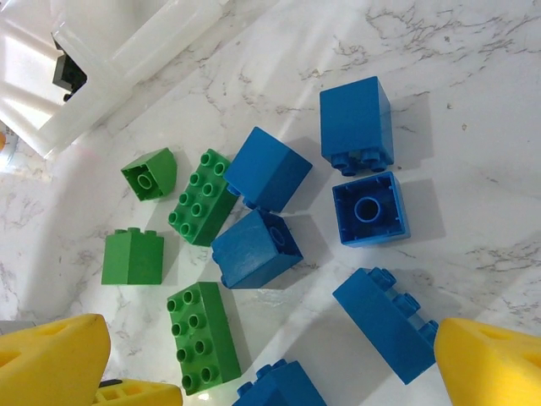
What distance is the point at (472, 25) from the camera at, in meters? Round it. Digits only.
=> 0.18
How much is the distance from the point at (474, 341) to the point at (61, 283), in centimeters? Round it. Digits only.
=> 37
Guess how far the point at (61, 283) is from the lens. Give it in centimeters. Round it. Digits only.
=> 34
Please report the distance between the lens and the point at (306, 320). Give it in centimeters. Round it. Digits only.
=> 20
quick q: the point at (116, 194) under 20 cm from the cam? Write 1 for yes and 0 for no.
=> 0
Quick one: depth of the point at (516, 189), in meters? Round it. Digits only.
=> 0.15
